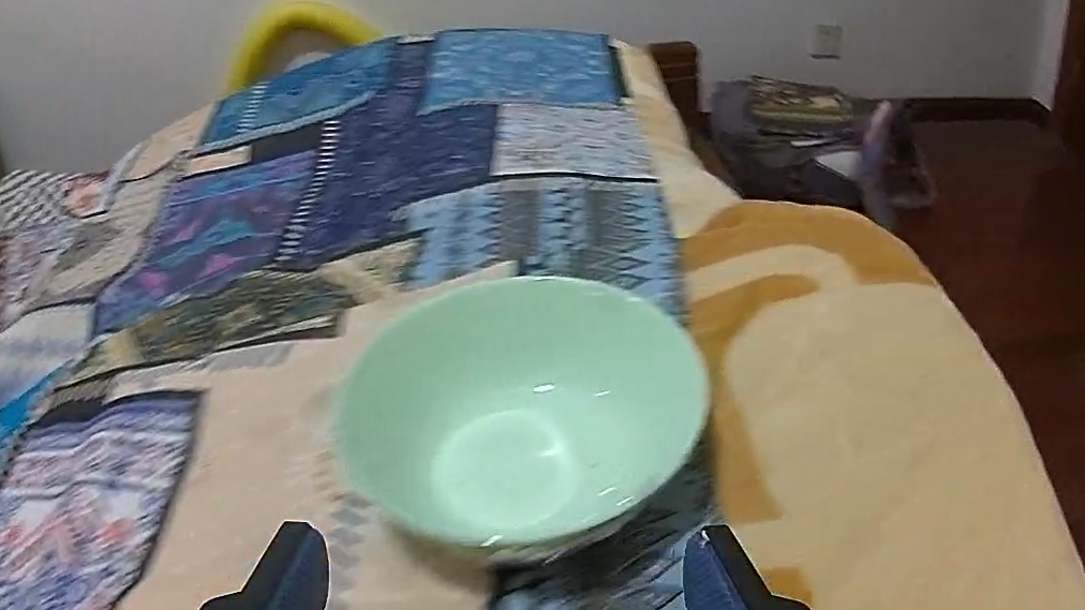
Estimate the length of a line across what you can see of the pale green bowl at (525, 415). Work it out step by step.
Physical size: about 13.7 cm
Edges: (333, 442), (708, 390)
Apparent size = sqrt((708 - 333)^2 + (442 - 390)^2) = 379 px
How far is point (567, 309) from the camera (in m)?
0.284
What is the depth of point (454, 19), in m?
1.281
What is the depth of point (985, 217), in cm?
121.6
